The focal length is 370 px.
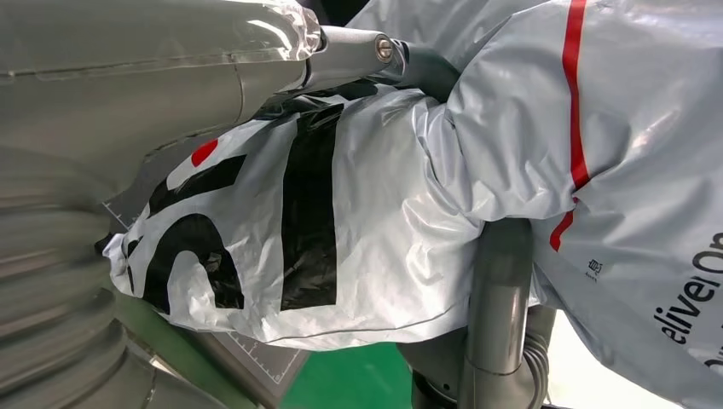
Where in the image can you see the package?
(341, 230)

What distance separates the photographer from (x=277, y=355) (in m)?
0.33
